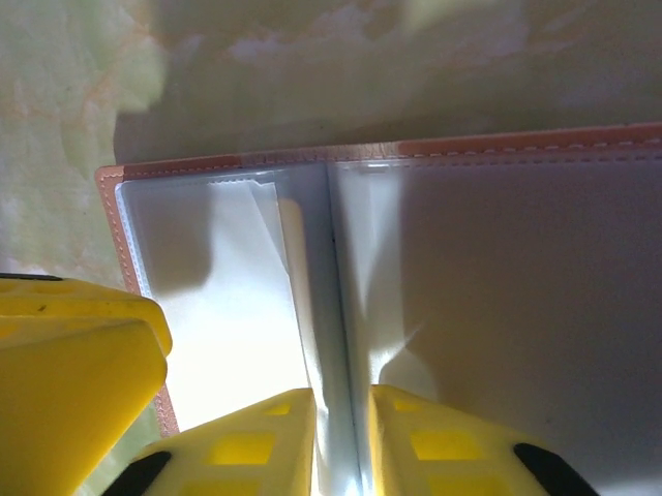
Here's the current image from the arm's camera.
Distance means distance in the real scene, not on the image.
Prompt: The point at 472,388 is how far from the point at 32,440? Reply in plain English.
Response: Estimated: 81 millimetres.

Prompt: How far off is the point at 32,440 from whoever took this picture? Reply in plain English.
Response: The camera is 64 millimetres from the point at 32,440.

Prompt: What's the depth to the point at 168,51? Reply in plain English.
Response: I'd estimate 103 millimetres.

Prompt: how far away is the point at 168,51 from the point at 52,82
Reply in plain English.
Response: Best guess: 57 millimetres.

Prompt: How far back from the lens is the point at 281,363? Reply in plain English.
Response: That's 114 millimetres.

Prompt: quick check: the point at 52,82 or the point at 247,96 closer to cam? Reply in plain English.
Response: the point at 247,96

Prompt: I want to know how far the point at 549,177 is from the camera. Reply in plain English.
Response: I'd say 67 millimetres.

Prompt: Need depth of the point at 472,388 from the camera. Reply in plain English.
Response: That's 87 millimetres.

